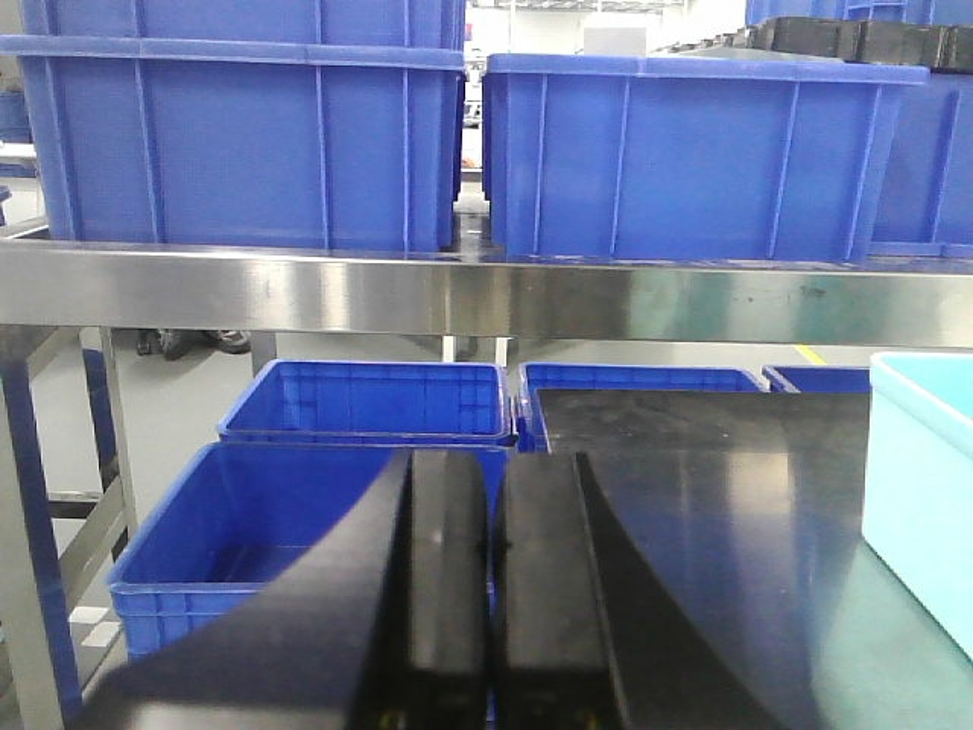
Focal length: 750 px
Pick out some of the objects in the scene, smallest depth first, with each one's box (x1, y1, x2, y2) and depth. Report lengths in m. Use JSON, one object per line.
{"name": "blue plastic bin", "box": [862, 354, 973, 659], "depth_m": 0.362}
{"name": "blue plastic bin", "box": [0, 36, 464, 252], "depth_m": 0.596}
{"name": "blue plastic bin", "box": [488, 55, 929, 262], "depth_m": 0.624}
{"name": "blue plastic bin", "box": [871, 75, 973, 257], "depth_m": 0.745}
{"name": "blue plastic bin", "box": [109, 444, 391, 659], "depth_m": 1.021}
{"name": "blue plastic bin", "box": [219, 360, 515, 506], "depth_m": 1.281}

